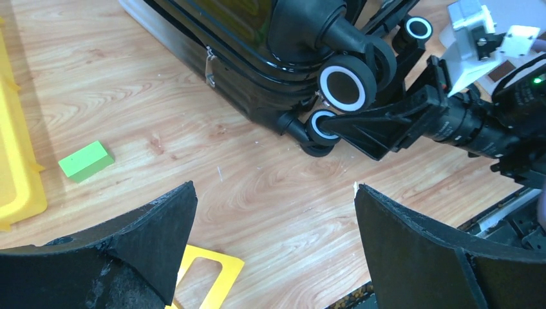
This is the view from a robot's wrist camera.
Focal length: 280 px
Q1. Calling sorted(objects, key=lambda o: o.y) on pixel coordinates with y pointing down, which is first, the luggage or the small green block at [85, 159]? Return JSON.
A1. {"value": "the luggage"}

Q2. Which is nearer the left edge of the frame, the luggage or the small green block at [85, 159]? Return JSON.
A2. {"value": "the small green block"}

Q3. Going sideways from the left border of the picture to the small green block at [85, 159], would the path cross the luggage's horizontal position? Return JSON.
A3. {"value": "no"}

